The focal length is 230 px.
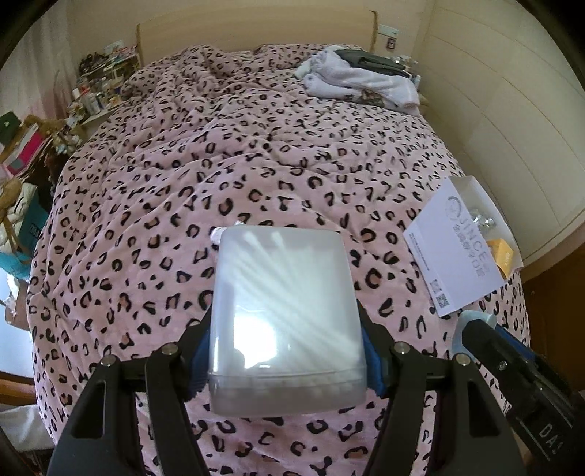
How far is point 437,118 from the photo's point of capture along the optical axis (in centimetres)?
115.3

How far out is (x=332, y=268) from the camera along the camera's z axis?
0.304ft

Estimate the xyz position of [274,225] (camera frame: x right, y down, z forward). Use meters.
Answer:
(-0.023, -0.038, 0.432)

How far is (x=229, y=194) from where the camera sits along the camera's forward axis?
441 millimetres

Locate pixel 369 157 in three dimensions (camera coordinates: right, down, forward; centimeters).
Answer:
(22.7, -23.9, 55.4)

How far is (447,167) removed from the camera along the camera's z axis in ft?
1.898

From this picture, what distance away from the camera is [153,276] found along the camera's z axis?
1.225 feet

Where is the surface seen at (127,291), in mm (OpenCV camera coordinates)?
(-314, 92, 358)

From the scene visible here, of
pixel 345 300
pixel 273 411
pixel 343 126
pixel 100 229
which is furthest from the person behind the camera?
pixel 343 126

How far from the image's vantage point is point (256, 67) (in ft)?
2.482

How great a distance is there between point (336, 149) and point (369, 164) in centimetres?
9.7

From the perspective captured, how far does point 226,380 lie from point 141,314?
1.250 ft

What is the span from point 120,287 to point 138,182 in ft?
0.968

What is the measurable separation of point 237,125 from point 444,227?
0.563 meters

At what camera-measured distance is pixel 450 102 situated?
0.973m

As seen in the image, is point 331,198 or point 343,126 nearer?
point 331,198

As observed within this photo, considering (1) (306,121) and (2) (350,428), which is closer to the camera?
(2) (350,428)

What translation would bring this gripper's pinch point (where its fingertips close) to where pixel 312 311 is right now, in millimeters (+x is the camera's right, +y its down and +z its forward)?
(10, -10, -49)

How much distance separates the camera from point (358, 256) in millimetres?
398

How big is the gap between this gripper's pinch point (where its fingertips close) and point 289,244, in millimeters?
50

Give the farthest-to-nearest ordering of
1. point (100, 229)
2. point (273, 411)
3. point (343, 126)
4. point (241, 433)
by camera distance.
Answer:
point (343, 126) > point (100, 229) > point (241, 433) > point (273, 411)

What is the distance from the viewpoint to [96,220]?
42.4 centimetres

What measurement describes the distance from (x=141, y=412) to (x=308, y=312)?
0.426 meters

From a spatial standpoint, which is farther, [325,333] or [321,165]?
[321,165]

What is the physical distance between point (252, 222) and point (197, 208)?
0.122 metres

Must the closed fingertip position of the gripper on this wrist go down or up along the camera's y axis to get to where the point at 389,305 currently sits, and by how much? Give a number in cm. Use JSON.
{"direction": "down", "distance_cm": 7.4}

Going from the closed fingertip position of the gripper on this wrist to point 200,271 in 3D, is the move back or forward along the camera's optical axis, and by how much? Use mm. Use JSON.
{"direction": "forward", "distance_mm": 253}
